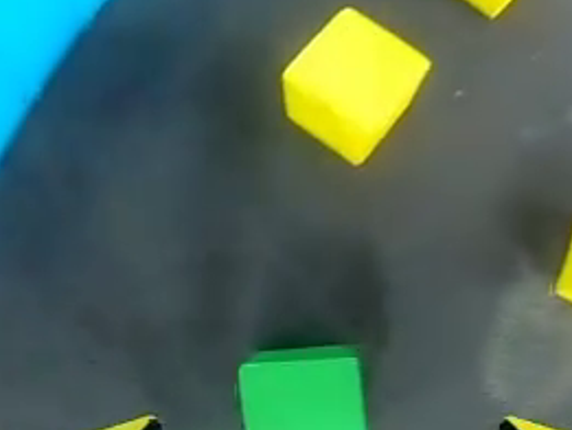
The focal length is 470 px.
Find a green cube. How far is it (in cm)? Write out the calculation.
Position in the image: (305, 411)
Edge pixels: (242, 418), (366, 405)
Size in the image = √((366 - 242)² + (418 - 405)²) = 125 px
Real size ≈ 3.0 cm
Depth = focal length × real size / size in the image = 470 × 3.0 / 125 = 11.3 cm
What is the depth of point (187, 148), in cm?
14.1
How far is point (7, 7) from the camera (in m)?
0.099
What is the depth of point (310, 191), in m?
0.142
